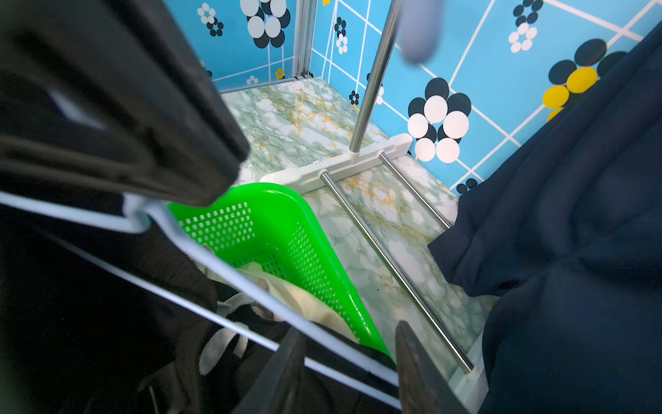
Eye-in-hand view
> how far forward along the gripper's pointing direction is the basket at pixel column 286, row 229 relative to the finger tips
Estimated 21.6 centimeters.
> Would the gripper have to move left or right to meet the basket at pixel column 286, row 229?
I'm going with left.
